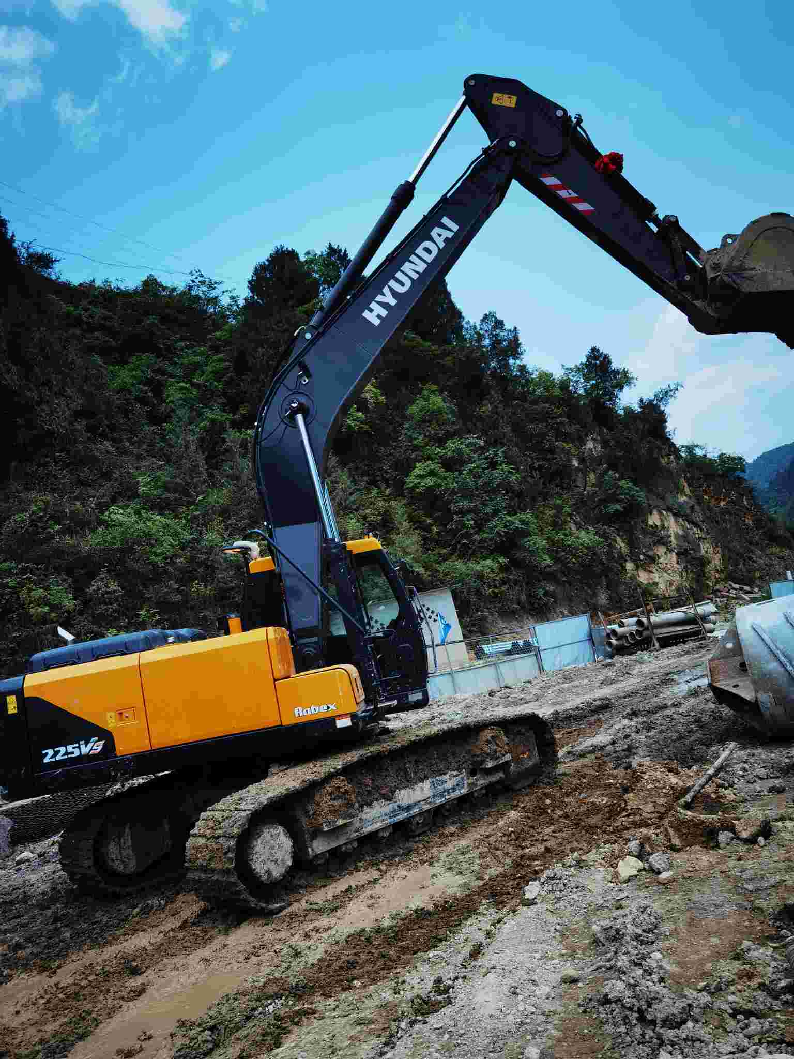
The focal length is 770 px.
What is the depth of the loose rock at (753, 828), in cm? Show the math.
Edges: (734, 830), (772, 830)
Physical size ≈ 21.3 cm
Size in pixels = 772 - 734 = 38 px
Distance from the camera = focal length · physical size / size in pixels = 770 · 21.3 / 38 = 431.6 cm
